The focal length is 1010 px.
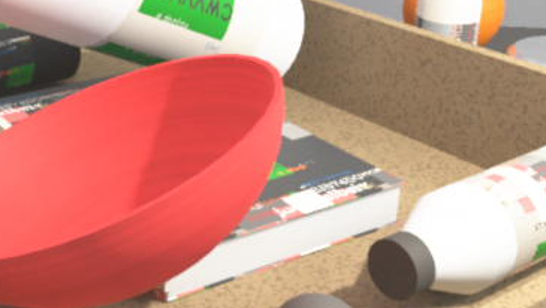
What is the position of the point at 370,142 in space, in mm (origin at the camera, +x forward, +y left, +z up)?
(681, -63, 7)

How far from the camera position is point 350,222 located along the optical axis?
556 millimetres

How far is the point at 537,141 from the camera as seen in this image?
620 millimetres

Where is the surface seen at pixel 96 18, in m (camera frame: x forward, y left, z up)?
(0.568, 0.100, 0.077)

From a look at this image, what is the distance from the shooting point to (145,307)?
0.483 m

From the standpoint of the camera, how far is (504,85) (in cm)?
62.7

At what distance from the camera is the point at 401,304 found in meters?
0.503

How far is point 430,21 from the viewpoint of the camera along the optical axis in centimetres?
71.7

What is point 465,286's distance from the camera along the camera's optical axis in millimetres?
495

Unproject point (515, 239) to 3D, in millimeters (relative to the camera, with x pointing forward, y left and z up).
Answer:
(497, -113, -40)

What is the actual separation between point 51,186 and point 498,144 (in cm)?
28.1

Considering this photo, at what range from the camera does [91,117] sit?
1.738 feet

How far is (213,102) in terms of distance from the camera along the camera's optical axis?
1.669ft
